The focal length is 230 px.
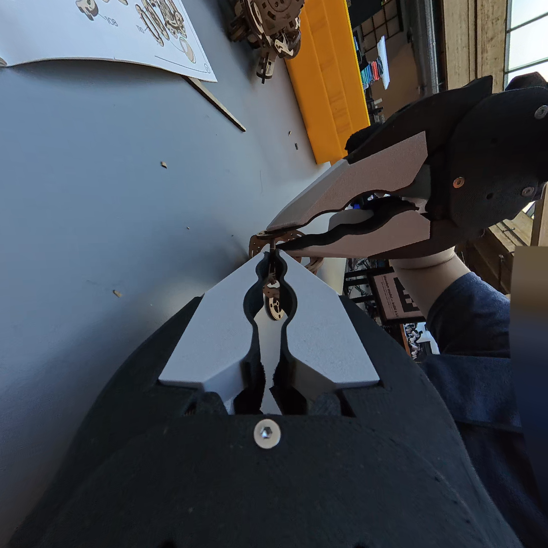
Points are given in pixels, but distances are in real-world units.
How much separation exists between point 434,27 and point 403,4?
0.78 meters

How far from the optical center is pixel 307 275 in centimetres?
10.9

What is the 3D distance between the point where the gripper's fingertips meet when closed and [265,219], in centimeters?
8.3

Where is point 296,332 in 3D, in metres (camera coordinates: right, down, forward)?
(0.008, 0.020, 0.079)

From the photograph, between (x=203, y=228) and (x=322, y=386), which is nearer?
(x=322, y=386)

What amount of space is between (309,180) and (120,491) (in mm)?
409

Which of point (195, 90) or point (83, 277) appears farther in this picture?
point (195, 90)

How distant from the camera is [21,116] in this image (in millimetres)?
81

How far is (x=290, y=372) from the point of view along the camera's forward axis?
0.07 metres

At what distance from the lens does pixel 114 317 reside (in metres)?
0.10

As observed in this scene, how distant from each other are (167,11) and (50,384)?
22.4 centimetres

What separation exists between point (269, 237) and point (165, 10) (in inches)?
6.41

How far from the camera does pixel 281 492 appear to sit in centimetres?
4.2

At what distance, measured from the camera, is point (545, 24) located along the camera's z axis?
3917 millimetres

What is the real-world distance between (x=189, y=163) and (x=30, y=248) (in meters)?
0.10

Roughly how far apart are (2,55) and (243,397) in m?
0.19

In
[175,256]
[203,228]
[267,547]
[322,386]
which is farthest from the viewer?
[203,228]

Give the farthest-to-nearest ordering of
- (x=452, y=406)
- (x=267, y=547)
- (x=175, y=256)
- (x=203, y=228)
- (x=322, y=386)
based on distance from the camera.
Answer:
1. (x=452, y=406)
2. (x=203, y=228)
3. (x=175, y=256)
4. (x=322, y=386)
5. (x=267, y=547)

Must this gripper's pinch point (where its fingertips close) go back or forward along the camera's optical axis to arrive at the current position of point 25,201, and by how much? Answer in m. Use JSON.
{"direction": "back", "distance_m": 0.074}

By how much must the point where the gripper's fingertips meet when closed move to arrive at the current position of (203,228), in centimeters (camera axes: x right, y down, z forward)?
(-4.6, -1.5, -0.3)

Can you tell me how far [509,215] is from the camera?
0.14 meters

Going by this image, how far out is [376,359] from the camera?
7.0 centimetres

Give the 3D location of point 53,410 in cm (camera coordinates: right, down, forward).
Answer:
(-7.2, 4.5, 7.6)

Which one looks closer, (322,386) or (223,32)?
(322,386)

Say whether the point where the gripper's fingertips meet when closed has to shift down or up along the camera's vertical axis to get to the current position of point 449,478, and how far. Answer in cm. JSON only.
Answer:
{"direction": "down", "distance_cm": 5.6}

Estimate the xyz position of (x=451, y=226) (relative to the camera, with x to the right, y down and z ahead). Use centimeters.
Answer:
(11.4, -3.1, 14.8)

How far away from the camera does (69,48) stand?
0.09 m
